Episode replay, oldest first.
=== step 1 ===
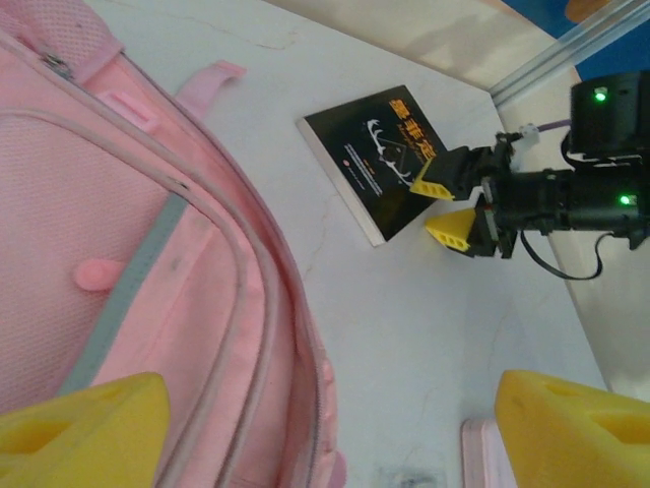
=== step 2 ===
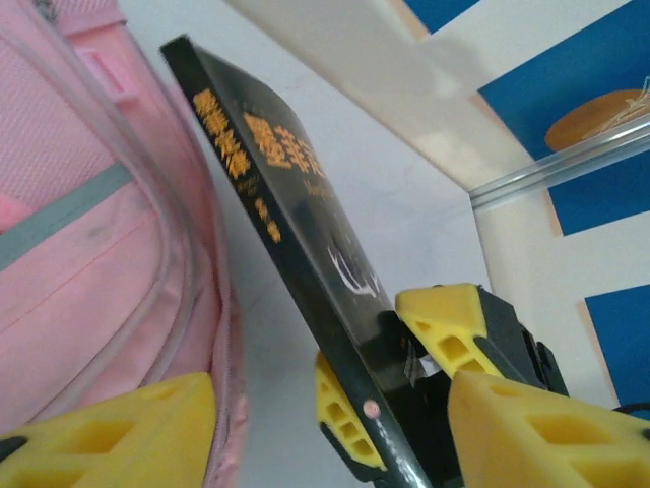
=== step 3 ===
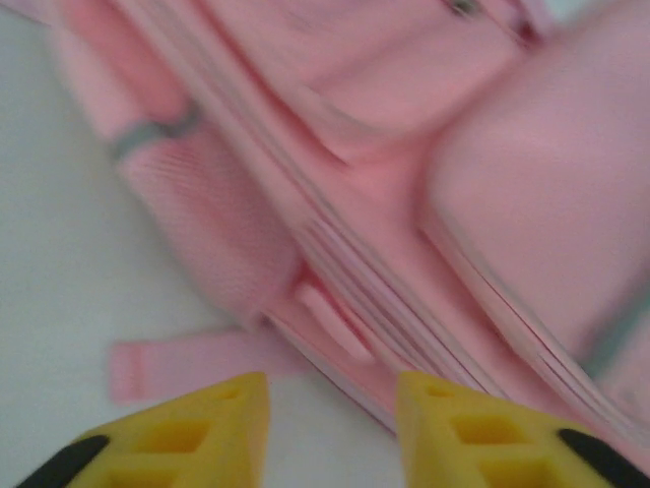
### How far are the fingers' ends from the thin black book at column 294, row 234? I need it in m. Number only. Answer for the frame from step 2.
0.076

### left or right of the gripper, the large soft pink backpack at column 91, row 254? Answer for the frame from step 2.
left

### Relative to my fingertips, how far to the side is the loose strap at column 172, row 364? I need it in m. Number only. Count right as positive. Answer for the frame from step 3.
-0.074

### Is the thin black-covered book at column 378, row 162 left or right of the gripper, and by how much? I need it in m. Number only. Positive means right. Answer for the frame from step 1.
0.051

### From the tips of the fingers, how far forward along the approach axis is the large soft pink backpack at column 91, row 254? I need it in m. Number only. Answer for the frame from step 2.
0.080

